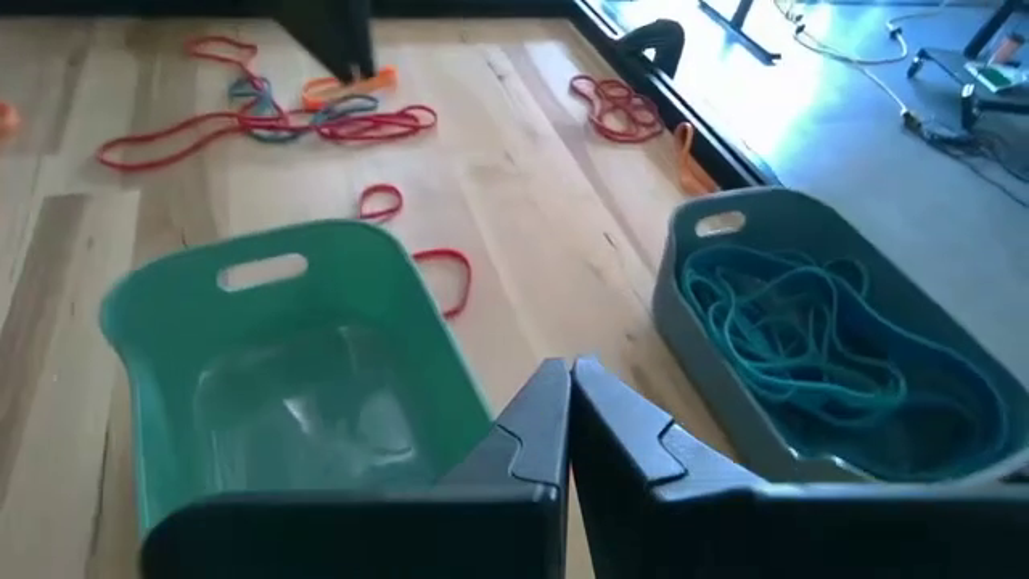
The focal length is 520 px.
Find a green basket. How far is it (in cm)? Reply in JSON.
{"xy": [306, 391], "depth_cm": 22.1}
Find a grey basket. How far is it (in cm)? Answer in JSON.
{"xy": [791, 224], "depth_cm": 28.2}
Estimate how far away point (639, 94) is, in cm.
44.1
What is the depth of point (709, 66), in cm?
263.0
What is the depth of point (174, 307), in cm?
19.4
